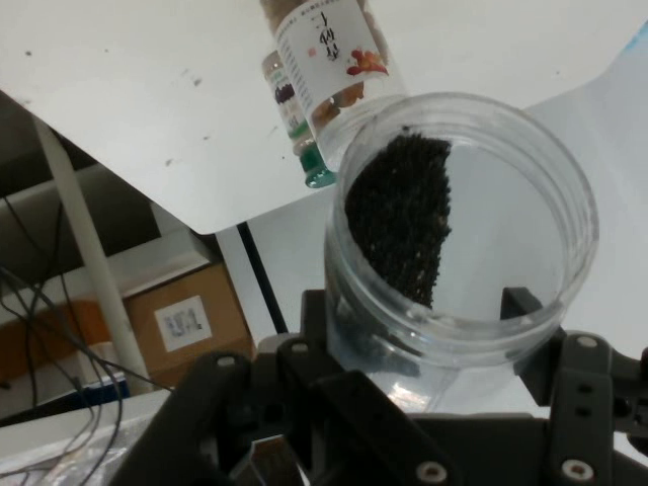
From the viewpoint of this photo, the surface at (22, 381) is 46.1 inches away.
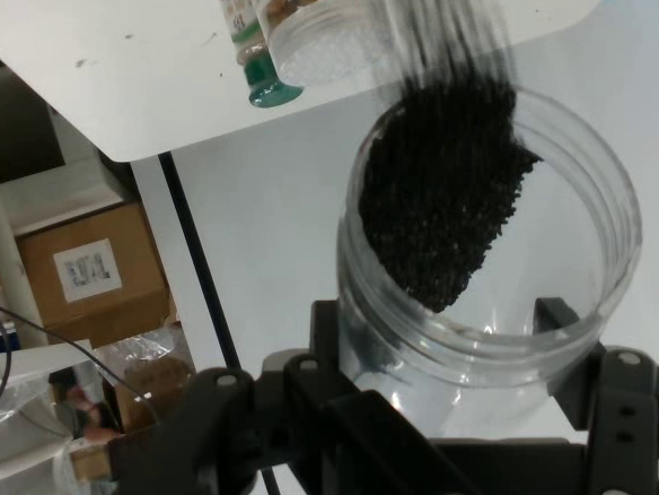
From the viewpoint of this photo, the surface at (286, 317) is 43.8 inches away.
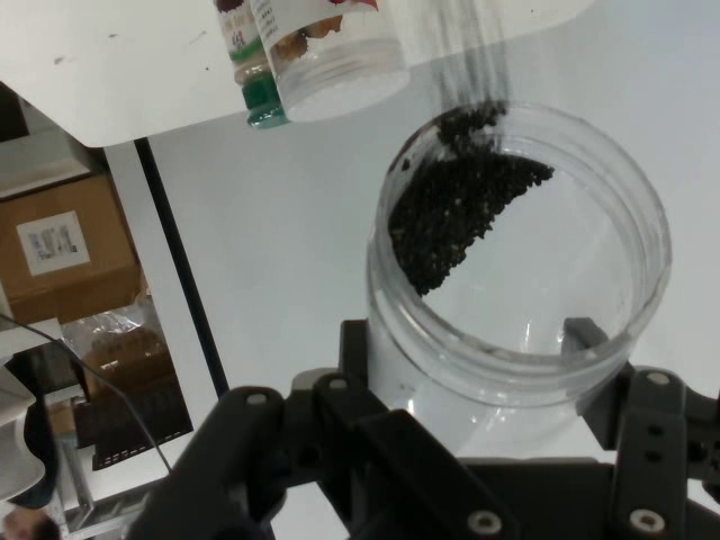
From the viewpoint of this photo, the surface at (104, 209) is 48.4 inches away.
